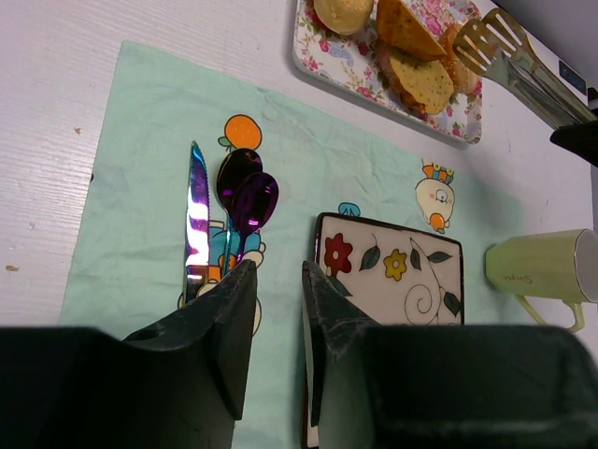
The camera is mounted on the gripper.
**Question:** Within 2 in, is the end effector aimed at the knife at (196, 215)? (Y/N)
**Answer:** N

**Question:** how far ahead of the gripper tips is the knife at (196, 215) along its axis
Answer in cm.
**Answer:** 11.5

